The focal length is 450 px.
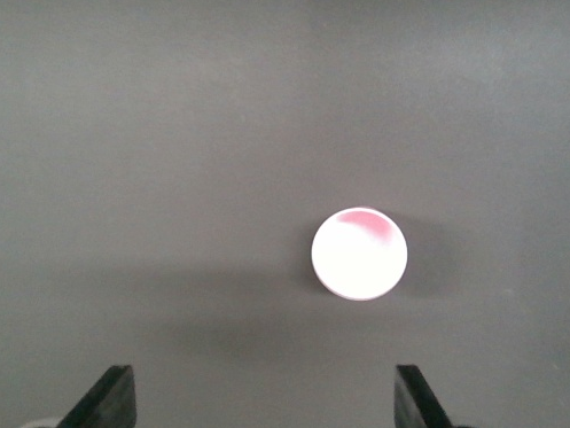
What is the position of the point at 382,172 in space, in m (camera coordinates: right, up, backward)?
(0.092, 0.039, -0.420)

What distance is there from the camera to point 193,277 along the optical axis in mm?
467

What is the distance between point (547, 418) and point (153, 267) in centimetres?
42.3

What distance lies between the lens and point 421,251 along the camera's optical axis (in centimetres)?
42.3

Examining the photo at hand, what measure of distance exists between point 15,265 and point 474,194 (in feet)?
1.64

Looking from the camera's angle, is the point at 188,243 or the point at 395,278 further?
the point at 188,243

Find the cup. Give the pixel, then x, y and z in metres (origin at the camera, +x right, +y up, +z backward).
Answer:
[360,256], at (0.067, -0.037, -0.390)

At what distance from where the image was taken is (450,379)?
1.418ft

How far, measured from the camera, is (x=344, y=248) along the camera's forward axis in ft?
1.29

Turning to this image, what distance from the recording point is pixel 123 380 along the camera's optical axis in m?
0.14

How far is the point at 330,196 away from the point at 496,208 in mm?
152

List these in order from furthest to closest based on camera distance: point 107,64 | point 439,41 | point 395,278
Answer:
1. point 107,64
2. point 439,41
3. point 395,278

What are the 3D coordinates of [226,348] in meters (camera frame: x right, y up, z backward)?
(-0.062, -0.144, -0.471)

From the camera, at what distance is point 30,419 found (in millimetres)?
528

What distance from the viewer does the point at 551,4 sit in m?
0.38

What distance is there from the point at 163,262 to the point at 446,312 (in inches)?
11.52

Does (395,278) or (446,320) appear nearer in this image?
(395,278)

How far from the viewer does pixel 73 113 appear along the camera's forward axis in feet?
1.54
